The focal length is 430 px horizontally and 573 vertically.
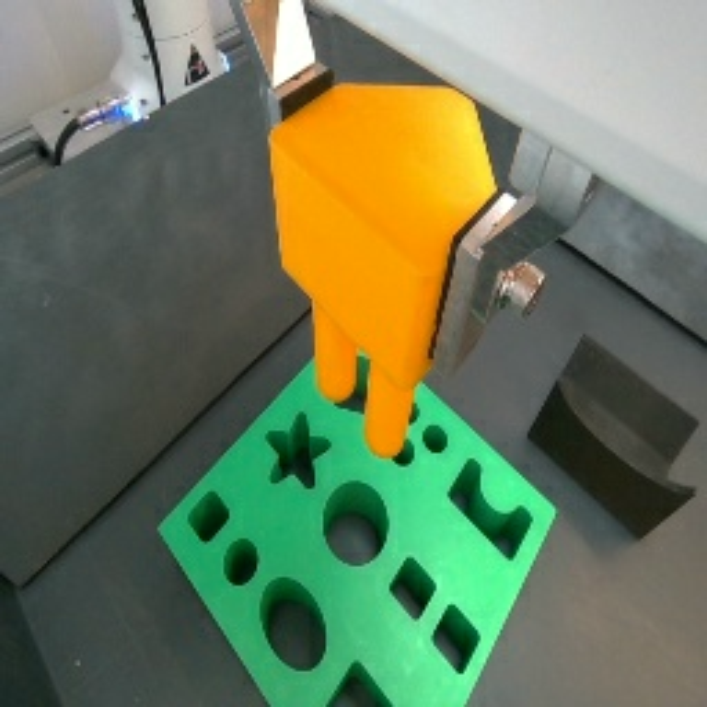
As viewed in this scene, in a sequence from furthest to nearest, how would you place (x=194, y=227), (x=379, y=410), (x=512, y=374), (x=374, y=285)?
(x=512, y=374) → (x=194, y=227) → (x=379, y=410) → (x=374, y=285)

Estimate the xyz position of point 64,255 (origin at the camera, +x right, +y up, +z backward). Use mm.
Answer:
(-218, 59, -333)

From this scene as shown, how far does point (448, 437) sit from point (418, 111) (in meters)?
0.274

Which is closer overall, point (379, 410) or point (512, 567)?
point (379, 410)

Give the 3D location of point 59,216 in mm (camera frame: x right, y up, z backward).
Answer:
(-217, 80, -325)

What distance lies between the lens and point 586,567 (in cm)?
38.3

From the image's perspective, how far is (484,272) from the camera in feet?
0.335

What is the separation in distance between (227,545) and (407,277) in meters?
0.275

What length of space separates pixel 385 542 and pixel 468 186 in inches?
11.17

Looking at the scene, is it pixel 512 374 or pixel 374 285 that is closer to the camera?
pixel 374 285

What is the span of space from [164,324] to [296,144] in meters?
0.308

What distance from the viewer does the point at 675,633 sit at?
1.179 ft

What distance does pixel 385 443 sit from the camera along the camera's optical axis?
18.3 cm

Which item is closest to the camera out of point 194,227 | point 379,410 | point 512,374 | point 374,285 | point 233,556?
point 374,285

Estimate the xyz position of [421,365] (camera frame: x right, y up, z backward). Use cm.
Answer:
(2.4, -0.2, -13.5)

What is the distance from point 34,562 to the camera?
0.357 metres

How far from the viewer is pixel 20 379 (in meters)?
0.323

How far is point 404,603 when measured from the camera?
1.173 feet

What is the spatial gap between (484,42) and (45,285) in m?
0.360

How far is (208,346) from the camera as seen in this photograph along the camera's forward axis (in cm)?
43.1

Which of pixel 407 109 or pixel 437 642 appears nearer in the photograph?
pixel 407 109

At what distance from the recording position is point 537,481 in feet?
1.376

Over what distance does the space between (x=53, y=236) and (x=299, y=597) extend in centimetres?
28.3
